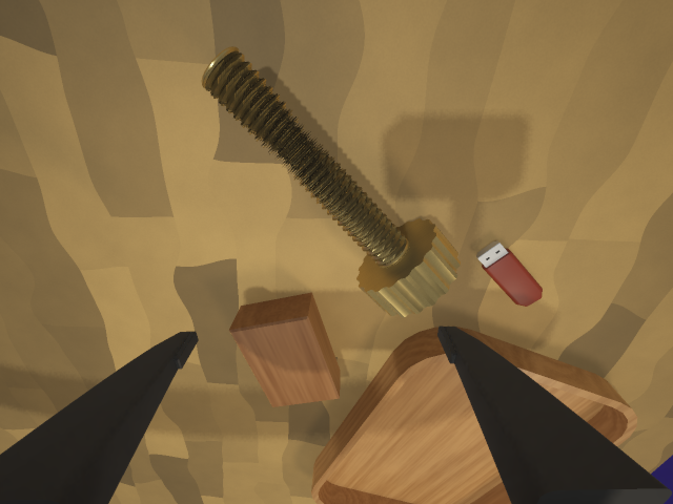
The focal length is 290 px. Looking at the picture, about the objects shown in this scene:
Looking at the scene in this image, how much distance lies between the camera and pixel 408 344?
0.199 metres

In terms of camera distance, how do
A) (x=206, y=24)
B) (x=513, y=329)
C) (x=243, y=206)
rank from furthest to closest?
(x=513, y=329) → (x=243, y=206) → (x=206, y=24)

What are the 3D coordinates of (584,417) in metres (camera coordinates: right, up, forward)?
(0.199, -0.133, 0.236)

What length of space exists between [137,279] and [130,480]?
28.0 centimetres

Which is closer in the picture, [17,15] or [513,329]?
[17,15]

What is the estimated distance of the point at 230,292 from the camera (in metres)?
0.190

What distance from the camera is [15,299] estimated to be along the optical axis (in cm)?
19.9

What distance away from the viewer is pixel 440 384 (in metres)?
0.222

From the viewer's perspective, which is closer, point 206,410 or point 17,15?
point 17,15

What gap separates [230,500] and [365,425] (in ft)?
0.782

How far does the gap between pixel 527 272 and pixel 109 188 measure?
237 mm

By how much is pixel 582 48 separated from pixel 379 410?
0.744 feet

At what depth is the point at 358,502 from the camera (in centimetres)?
29.7

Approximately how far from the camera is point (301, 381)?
0.632 feet

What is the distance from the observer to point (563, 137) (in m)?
0.139

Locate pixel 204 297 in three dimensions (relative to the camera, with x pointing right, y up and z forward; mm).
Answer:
(-87, -30, 193)

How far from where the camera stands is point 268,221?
165mm
